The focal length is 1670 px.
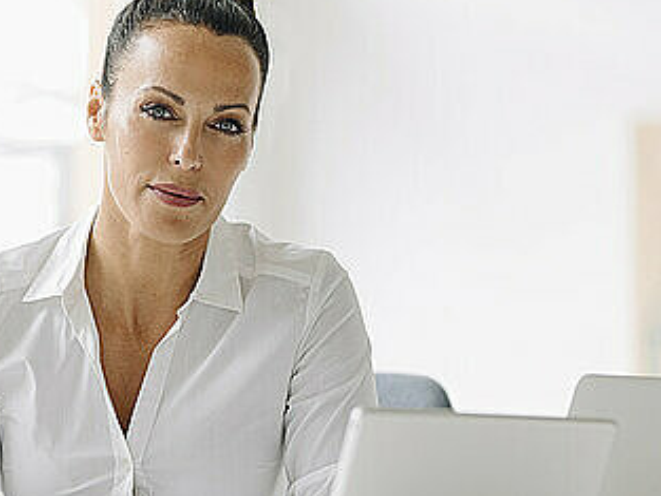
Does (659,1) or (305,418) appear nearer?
(305,418)

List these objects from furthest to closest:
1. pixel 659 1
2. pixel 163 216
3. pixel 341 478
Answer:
1. pixel 659 1
2. pixel 163 216
3. pixel 341 478

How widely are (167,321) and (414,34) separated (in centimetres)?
249

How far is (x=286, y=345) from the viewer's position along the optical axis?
6.53 ft

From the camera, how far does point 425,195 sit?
431cm

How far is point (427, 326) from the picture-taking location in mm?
4287

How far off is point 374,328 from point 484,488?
3.18 m

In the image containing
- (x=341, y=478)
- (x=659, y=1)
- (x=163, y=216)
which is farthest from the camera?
(x=659, y=1)

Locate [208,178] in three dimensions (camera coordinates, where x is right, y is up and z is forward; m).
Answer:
(-0.14, 0.08, 1.93)

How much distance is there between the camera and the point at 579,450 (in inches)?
47.0

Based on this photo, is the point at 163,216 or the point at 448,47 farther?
the point at 448,47

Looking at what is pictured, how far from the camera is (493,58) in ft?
14.0

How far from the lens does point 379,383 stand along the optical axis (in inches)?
94.0

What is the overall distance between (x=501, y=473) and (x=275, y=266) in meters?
0.90

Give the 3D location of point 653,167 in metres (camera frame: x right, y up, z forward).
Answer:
(0.77, 0.19, 3.98)

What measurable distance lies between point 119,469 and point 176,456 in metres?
0.07

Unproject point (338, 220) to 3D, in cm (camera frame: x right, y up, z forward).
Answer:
(2, 7, 442)

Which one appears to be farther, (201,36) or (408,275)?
(408,275)

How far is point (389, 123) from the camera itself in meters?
4.38

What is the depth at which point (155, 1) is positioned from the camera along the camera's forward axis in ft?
6.64

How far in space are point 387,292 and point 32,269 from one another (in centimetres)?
238

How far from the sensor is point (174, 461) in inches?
76.4

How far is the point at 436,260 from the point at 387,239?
147 millimetres
